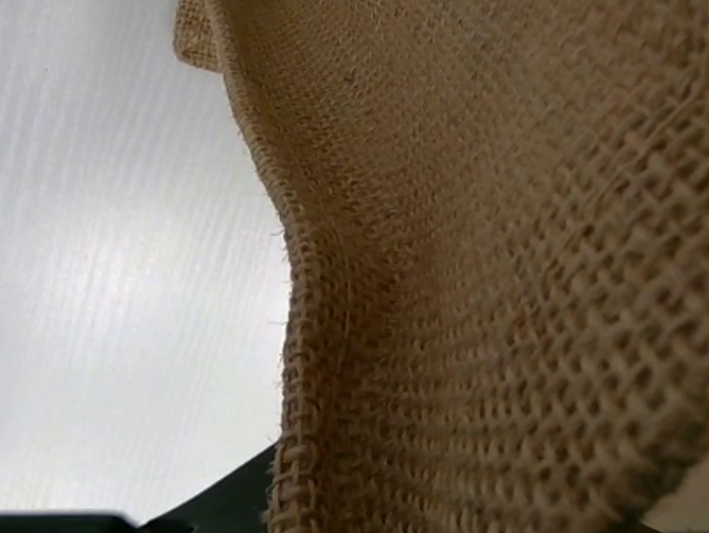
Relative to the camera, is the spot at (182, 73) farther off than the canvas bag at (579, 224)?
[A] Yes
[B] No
[A]

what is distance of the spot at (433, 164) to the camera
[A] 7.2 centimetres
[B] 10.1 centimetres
[B]

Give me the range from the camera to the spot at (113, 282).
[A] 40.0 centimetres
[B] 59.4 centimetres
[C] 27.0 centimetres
[C]

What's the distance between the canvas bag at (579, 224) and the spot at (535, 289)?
0.8 centimetres

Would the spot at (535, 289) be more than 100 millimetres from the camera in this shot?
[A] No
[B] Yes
[A]

